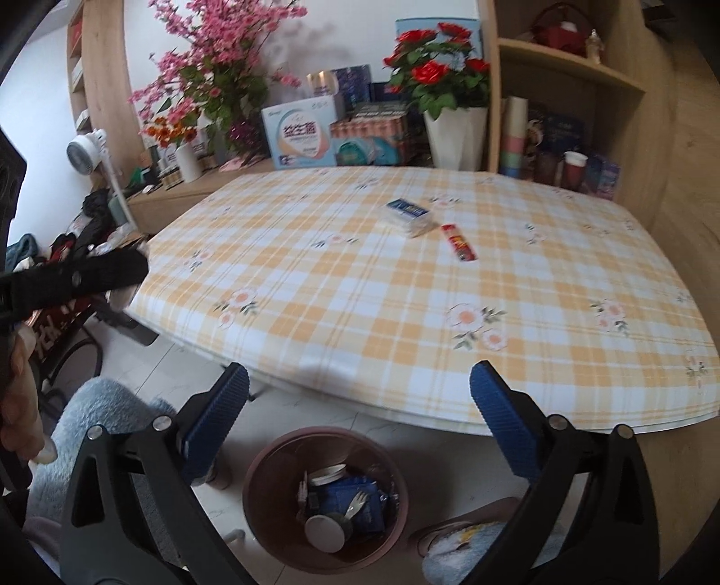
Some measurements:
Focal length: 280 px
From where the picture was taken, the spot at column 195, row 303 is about 13.2 inches away.
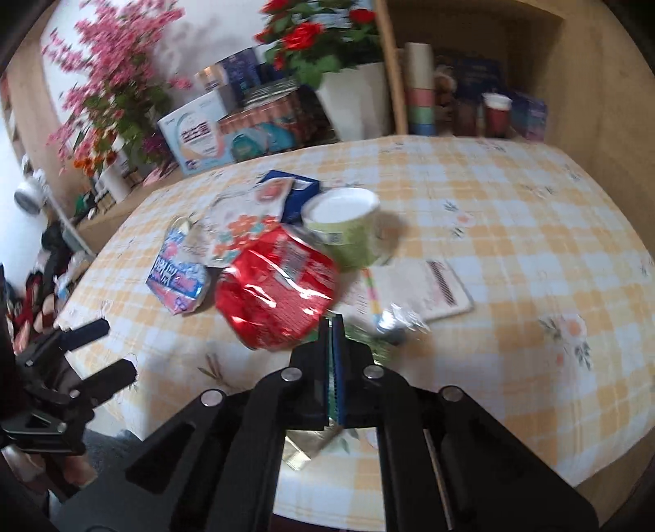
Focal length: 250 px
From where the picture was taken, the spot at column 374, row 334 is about 7.2 inches away.
